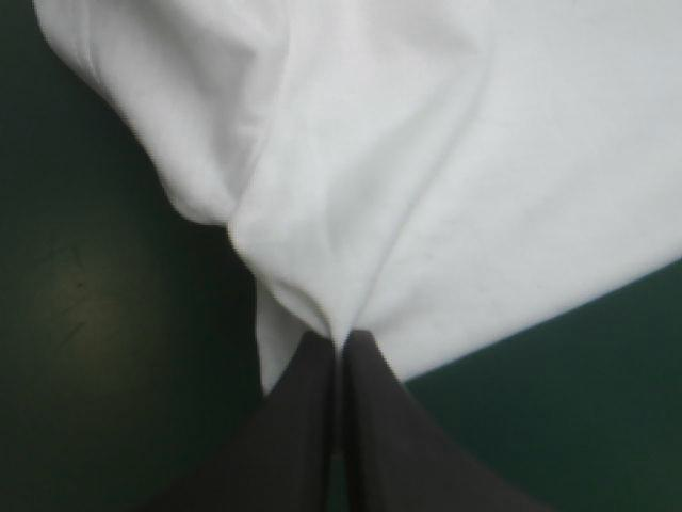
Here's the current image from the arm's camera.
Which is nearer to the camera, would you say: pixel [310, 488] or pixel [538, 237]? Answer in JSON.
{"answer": "pixel [310, 488]"}
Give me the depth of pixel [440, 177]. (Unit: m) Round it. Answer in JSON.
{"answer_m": 0.17}
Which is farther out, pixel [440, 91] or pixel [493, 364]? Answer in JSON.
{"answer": "pixel [493, 364]"}
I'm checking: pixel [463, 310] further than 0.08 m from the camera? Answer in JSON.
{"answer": true}
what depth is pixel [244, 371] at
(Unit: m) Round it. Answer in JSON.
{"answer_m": 0.18}
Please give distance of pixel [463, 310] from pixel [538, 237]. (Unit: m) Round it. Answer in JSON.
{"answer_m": 0.04}
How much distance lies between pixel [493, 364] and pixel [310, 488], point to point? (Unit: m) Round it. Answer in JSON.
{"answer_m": 0.14}
